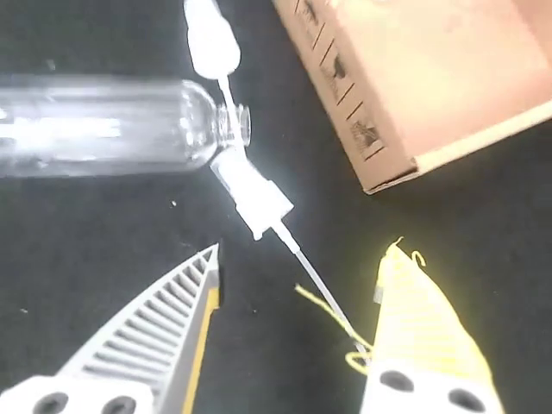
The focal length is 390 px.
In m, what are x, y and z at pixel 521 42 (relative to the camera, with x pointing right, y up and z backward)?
(0.153, 0.096, -0.234)

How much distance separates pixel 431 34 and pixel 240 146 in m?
0.14

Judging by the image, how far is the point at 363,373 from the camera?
7.46 inches

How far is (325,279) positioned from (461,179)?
95 millimetres

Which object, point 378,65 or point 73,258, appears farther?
point 378,65

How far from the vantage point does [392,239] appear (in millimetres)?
203

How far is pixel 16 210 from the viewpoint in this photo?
0.18 metres

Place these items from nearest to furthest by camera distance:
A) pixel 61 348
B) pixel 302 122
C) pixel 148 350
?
pixel 148 350 → pixel 61 348 → pixel 302 122

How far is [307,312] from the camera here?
192 mm

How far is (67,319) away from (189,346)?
115mm

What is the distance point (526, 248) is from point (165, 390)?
0.700 feet

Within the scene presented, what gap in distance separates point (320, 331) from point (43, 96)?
16.1cm

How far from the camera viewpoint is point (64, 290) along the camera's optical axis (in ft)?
0.59

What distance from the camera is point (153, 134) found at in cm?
17.0

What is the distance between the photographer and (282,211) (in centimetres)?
19.3

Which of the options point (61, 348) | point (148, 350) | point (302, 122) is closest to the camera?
point (148, 350)

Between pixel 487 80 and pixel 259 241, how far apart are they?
16.1cm

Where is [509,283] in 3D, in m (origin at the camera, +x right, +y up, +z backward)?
(0.130, -0.043, -0.209)

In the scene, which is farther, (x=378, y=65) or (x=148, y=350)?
(x=378, y=65)

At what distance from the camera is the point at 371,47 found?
22.1cm

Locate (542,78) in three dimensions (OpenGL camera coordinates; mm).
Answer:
(164, 73, -231)

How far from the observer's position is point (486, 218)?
0.21 metres
